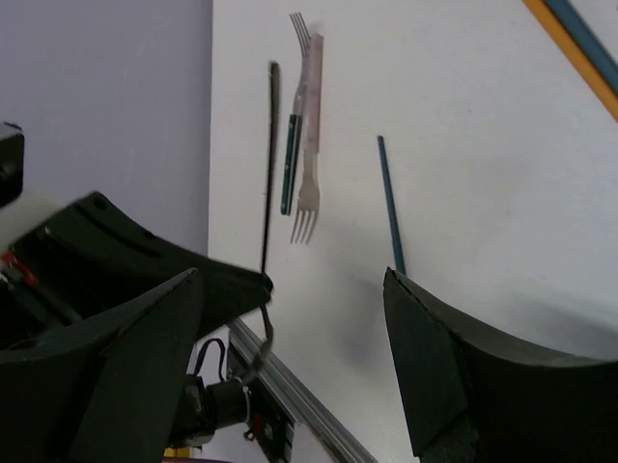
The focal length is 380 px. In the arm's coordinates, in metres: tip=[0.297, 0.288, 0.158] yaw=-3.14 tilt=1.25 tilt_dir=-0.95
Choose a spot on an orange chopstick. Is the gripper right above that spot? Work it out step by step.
Orange chopstick: pixel (570, 53)
Spot straight below the gripper: (508, 266)
Offset right in the picture ≈ 0.034 m
Offset up in the picture ≈ 0.110 m
Picture right, in the arm's axes = (cos(yaw), sin(yaw)) = (cos(-3.14), sin(-3.14)) = (-1.000, -0.002)
Picture up, in the arm's axes = (-sin(yaw), cos(yaw)) = (0.002, -1.000)
Move = offset right × picture right + offset up × picture up = 0.034 × (-1.000, -0.002) + 0.110 × (0.002, -1.000) = (-0.034, -0.110) m
New position = tip + move = (0.297, 0.288) + (-0.034, -0.110) = (0.263, 0.178) m
Distance to move = √((-0.034)² + (-0.110)²) = 0.115 m
Lined up (within 0.02 m)? 0.115 ≥ 0.02, so no
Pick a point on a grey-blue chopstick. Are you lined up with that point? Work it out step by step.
Grey-blue chopstick: pixel (388, 203)
Spot straight below the gripper: (508, 266)
Offset right in the picture ≈ -0.099 m
Offset up in the picture ≈ 0.044 m
Picture right, in the arm's axes = (cos(yaw), sin(yaw)) = (cos(-3.14), sin(-3.14)) = (-1.000, -0.002)
Picture up, in the arm's axes = (-sin(yaw), cos(yaw)) = (0.002, -1.000)
Move = offset right × picture right + offset up × picture up = -0.099 × (-1.000, -0.002) + 0.044 × (0.002, -1.000) = (0.099, -0.044) m
New position = tip + move = (0.297, 0.288) + (0.099, -0.044) = (0.396, 0.244) m
Distance to move = √(0.099² + (-0.044)²) = 0.108 m
Lined up (within 0.02 m)? 0.108 ≥ 0.02, so no
